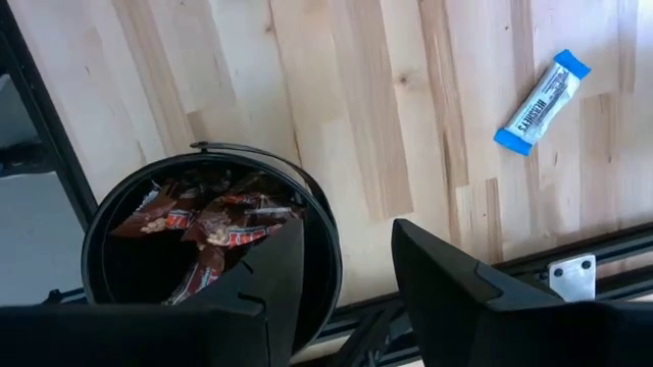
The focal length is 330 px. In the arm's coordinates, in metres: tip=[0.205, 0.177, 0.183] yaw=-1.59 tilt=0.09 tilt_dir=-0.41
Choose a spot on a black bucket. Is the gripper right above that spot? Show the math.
Black bucket: at (111, 219)
Where the gripper would land: (329, 142)
Error right in the image ~ -0.129 m
Error up in the image ~ -0.024 m
Image right, in the arm's axes = (cos(yaw), sin(yaw)) = (cos(-1.59), sin(-1.59)) = (-0.019, -1.000)
Image up, in the arm's axes = (-sin(yaw), cos(yaw)) = (1.000, -0.019)
Move = error right * image right + error up * image up = -0.129 * (-0.019, -1.000) + (-0.024) * (1.000, -0.019) = (-0.022, 0.129) m
Goal = tip + move = (0.205, 0.177) + (-0.022, 0.129) = (0.183, 0.306) m
Distance to move = sqrt((-0.022)**2 + 0.129**2) = 0.131 m
Lined up (within 0.02 m)? 0.131 >= 0.02, so no
